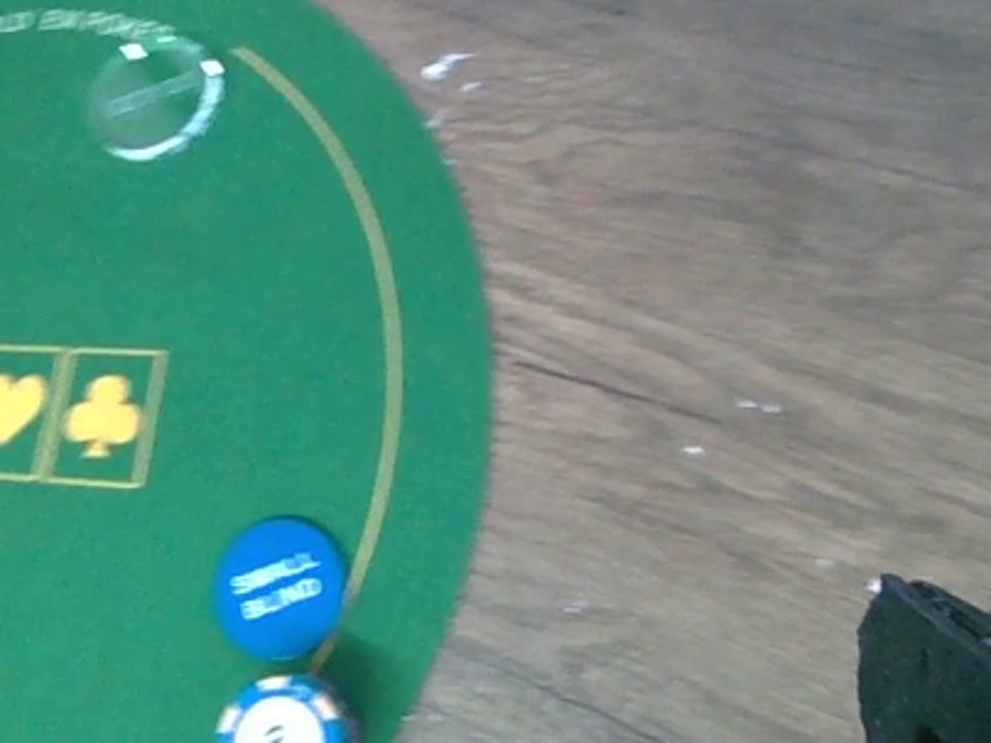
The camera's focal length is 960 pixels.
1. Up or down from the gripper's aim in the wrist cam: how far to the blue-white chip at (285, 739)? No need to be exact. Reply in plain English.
Roughly 18 centimeters down.
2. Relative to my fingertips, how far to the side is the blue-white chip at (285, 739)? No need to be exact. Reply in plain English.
Maybe 4 centimeters left.
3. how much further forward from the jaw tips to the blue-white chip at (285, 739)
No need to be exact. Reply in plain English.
Roughly 14 centimeters.
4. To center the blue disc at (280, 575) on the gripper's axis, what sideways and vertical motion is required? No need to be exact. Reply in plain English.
It's 5 centimeters left and 17 centimeters down in the gripper's frame.
